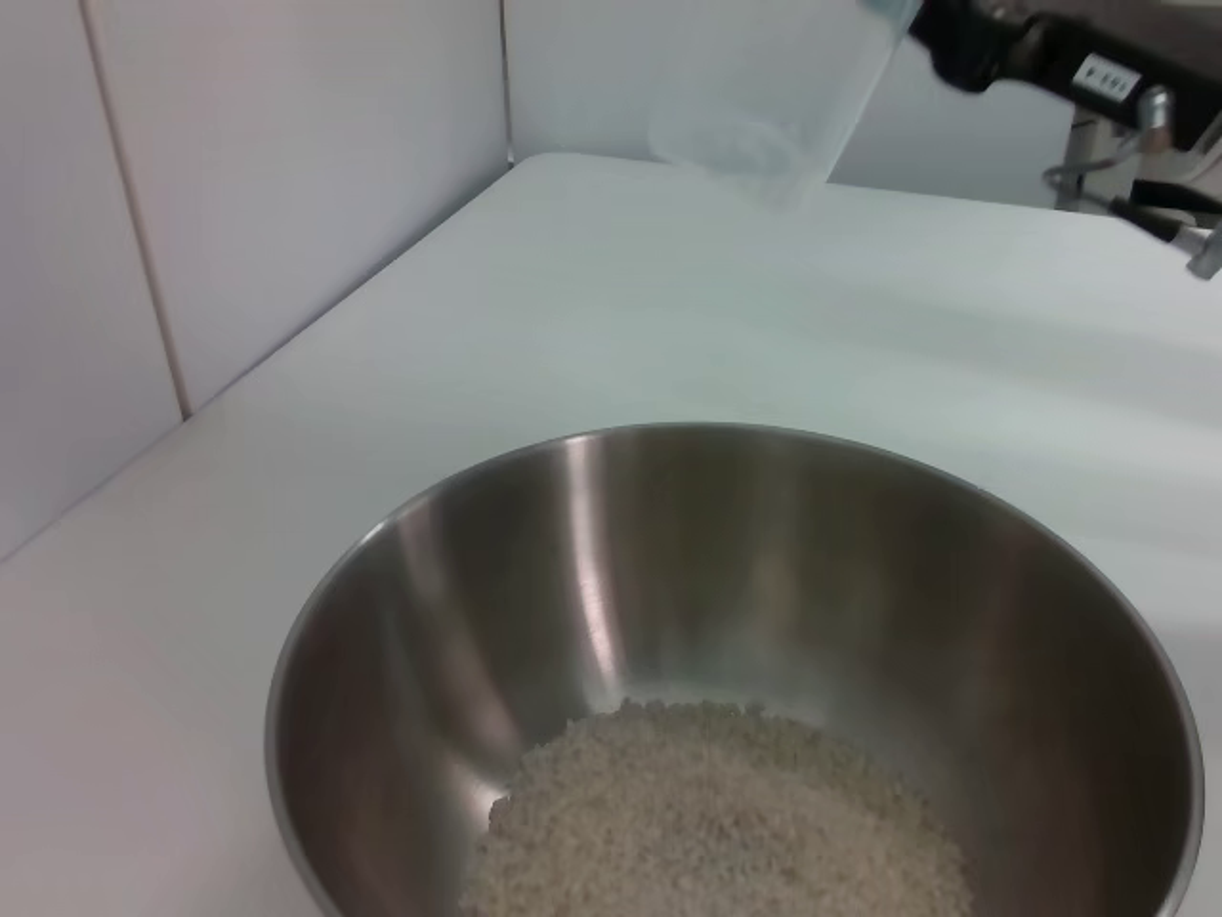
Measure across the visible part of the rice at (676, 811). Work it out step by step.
Real span ≈ 13.1 cm
Edge pixels: (495, 811), (927, 811)
Span in pixels = 927 - 495 = 432 px
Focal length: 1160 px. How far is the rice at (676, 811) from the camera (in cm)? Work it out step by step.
Depth = focal length * real span / span in pixels = 1160 * 13.1 / 432 = 35.2 cm
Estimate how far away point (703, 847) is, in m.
0.35
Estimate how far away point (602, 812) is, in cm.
35.8
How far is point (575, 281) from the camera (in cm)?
67.0
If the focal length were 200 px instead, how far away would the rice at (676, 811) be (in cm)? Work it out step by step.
Depth = focal length * real span / span in pixels = 200 * 13.1 / 432 = 6.1 cm
